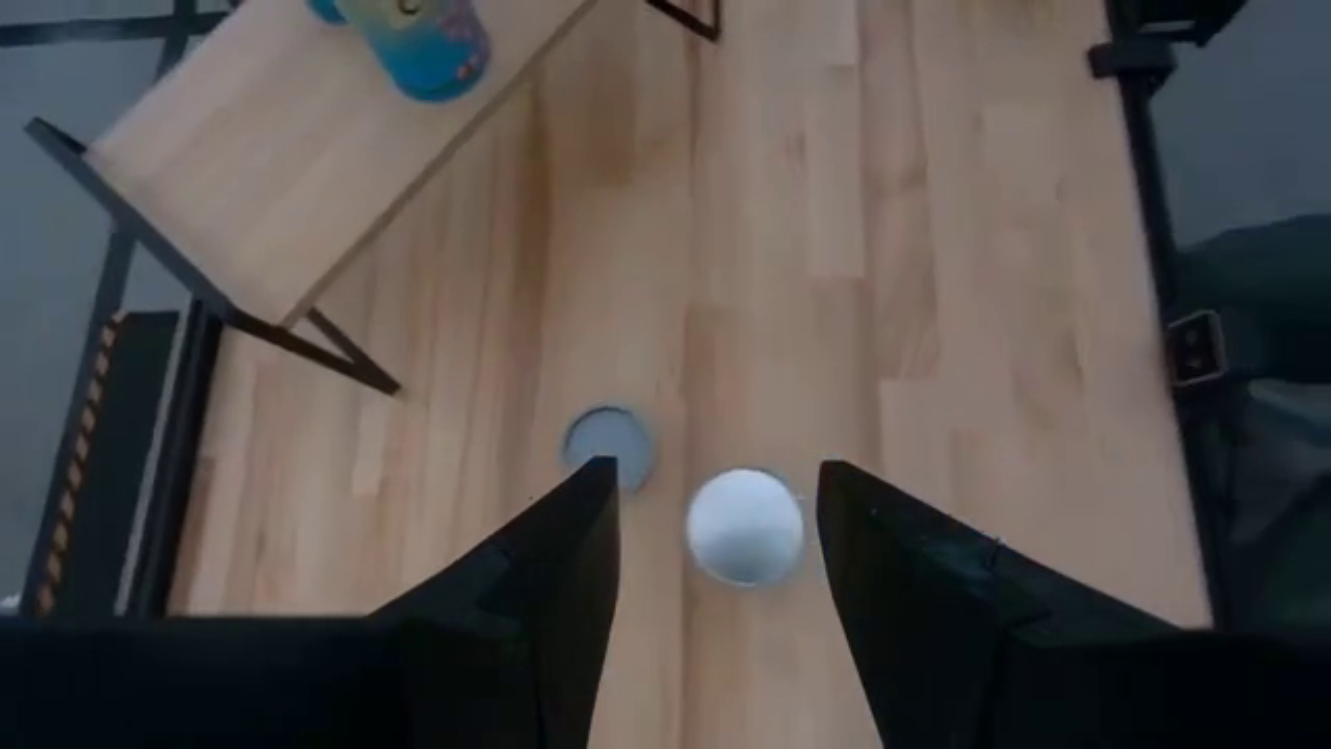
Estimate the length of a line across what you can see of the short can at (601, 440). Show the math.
Actual size ~ 6.4 cm
Opposite edges: (567, 428), (653, 459)
Size in the image = sqrt((653 - 567)**2 + (459 - 428)**2) = 91 px
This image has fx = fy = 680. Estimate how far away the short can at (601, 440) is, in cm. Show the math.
Depth = focal length * actual size / size in the image = 680 * 6.4 / 91 = 47.8 cm
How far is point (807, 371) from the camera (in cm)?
49.2
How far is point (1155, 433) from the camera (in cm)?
45.5
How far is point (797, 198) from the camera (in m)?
0.527
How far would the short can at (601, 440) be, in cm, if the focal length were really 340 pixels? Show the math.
Depth = focal length * actual size / size in the image = 340 * 6.4 / 91 = 23.9 cm
